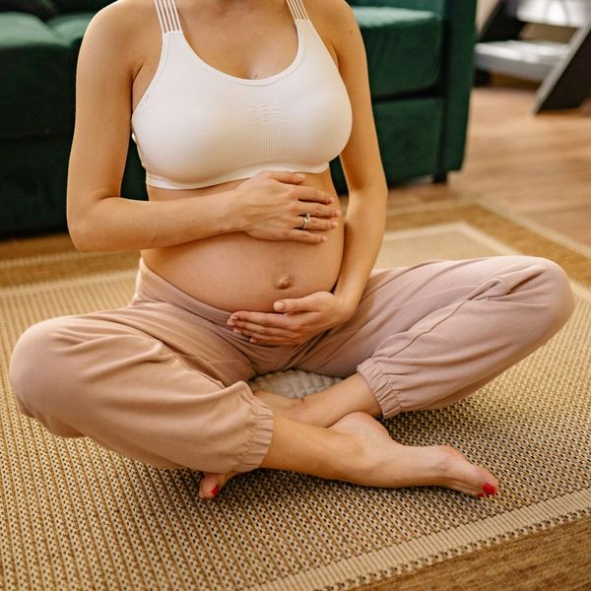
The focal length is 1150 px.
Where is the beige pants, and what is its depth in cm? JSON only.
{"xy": [207, 366], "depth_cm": 154.2}
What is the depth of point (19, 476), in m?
1.578
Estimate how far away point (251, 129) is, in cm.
150.1
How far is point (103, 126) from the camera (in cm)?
148.9
